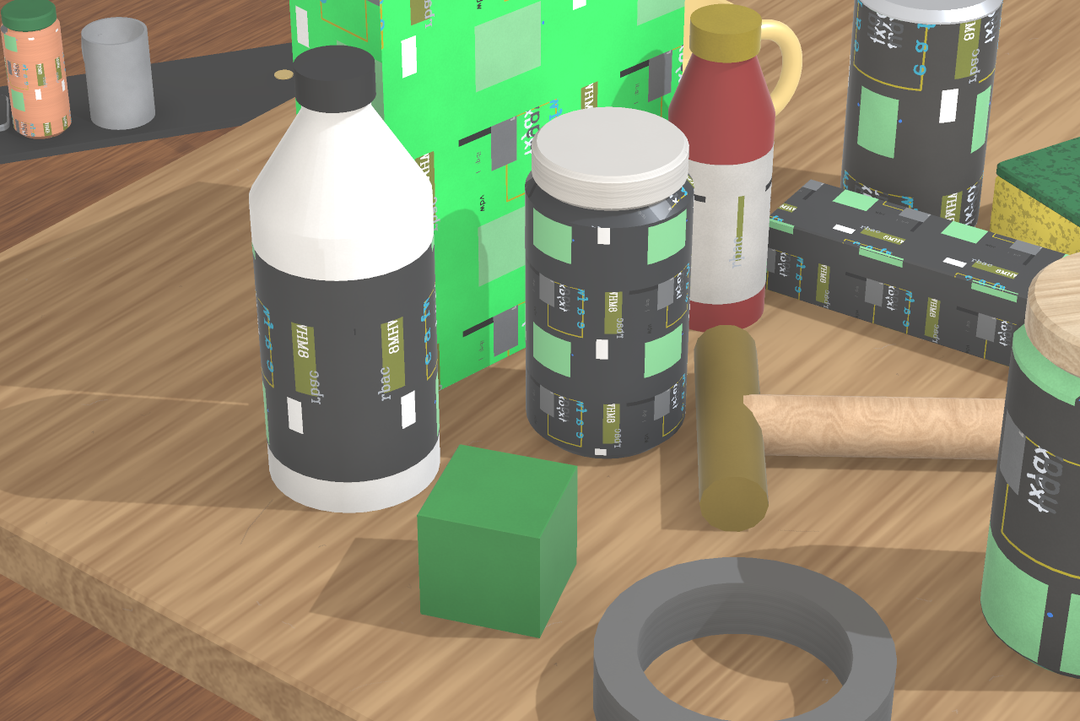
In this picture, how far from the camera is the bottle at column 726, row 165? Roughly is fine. 40 in
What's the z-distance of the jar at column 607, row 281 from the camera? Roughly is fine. 37 in
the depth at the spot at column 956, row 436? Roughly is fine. 38 in
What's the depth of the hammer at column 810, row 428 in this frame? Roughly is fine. 38 in
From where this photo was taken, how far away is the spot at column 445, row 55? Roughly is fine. 37 in
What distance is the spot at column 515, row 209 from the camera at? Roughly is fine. 40 in
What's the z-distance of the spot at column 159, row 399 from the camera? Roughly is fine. 40 in
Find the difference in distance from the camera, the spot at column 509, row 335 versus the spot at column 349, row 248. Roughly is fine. 6 in
